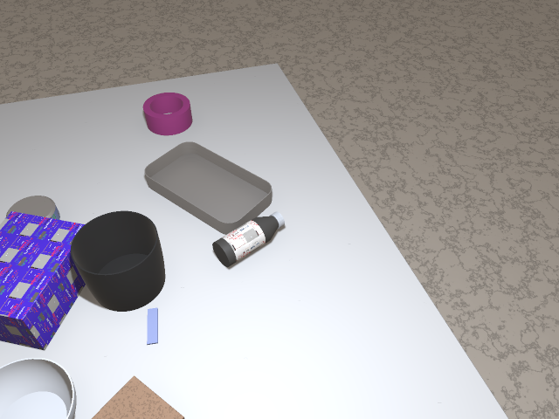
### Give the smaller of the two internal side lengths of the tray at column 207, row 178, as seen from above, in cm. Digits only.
14

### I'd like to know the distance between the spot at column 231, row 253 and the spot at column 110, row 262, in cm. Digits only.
22

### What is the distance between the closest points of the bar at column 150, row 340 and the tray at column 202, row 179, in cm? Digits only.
19

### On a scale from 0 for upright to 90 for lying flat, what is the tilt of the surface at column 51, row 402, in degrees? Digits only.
90

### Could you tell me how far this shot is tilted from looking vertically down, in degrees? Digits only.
44

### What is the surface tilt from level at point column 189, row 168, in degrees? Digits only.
0

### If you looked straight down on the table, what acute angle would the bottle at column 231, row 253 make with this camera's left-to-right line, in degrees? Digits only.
40

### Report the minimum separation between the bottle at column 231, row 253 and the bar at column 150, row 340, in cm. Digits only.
13

